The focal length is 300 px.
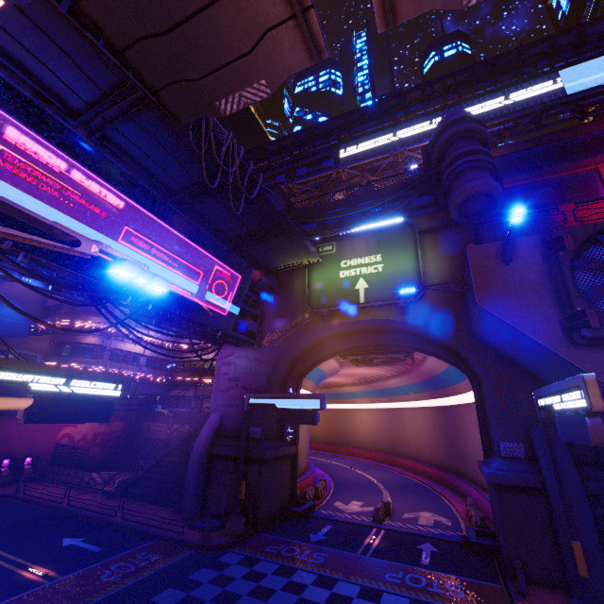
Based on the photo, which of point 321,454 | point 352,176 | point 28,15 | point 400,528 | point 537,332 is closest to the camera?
point 28,15

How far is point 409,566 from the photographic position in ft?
45.0

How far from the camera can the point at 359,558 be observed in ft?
47.1

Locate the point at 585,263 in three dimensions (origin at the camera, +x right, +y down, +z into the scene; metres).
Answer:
(9.97, -1.34, 10.62)

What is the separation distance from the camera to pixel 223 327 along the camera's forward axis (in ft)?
59.8

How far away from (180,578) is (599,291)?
62.1 ft

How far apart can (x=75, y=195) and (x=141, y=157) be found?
9.84 feet

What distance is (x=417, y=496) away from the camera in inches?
1032

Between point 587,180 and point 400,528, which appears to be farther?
point 587,180

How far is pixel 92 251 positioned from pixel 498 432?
17865 mm

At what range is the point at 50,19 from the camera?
8.03 meters

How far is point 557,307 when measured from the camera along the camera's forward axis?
11.2m

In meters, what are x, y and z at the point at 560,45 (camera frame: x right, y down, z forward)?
(29.41, -29.19, 34.41)

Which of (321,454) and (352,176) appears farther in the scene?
(321,454)

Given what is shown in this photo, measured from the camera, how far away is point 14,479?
2577 cm

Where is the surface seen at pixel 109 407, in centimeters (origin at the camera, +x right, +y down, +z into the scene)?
(-676, 370, 1063)

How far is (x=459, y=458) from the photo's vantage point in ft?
93.7

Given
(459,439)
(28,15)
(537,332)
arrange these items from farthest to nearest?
1. (459,439)
2. (537,332)
3. (28,15)

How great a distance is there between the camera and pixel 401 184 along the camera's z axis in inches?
984

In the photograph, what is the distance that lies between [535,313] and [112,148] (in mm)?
17227

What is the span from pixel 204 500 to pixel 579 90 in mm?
52464

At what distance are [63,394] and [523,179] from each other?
43.8 metres
